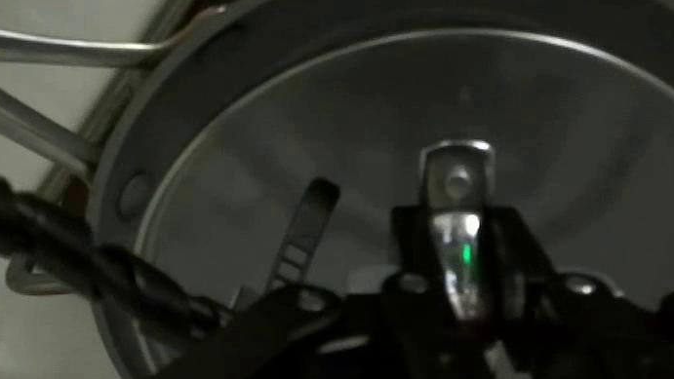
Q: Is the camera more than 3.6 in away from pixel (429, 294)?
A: yep
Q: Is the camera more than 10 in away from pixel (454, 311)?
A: nope
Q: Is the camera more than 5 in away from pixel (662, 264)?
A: yep
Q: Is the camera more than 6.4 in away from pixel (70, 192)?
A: yep
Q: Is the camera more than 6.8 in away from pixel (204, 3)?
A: yep
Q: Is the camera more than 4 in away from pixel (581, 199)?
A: yep
